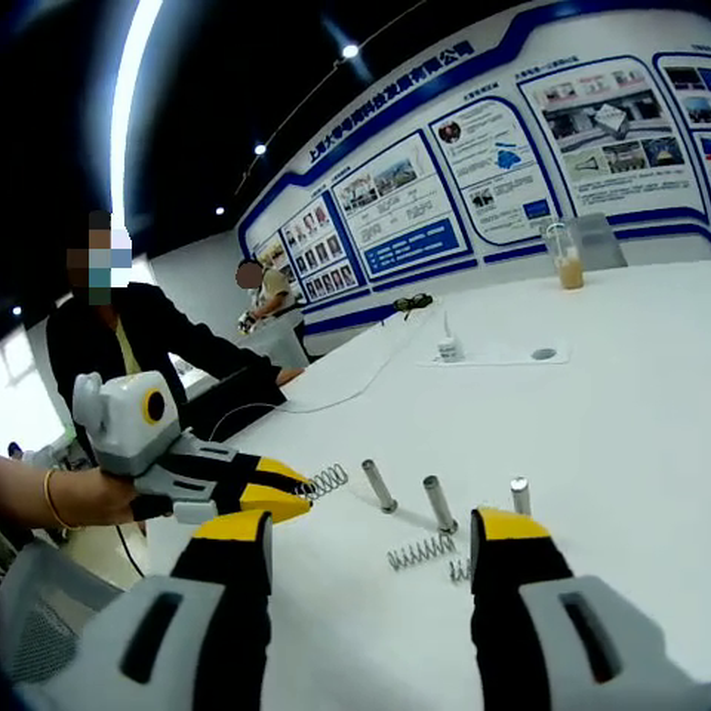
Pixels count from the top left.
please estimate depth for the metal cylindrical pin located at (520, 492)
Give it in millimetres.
170
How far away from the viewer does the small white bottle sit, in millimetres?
534
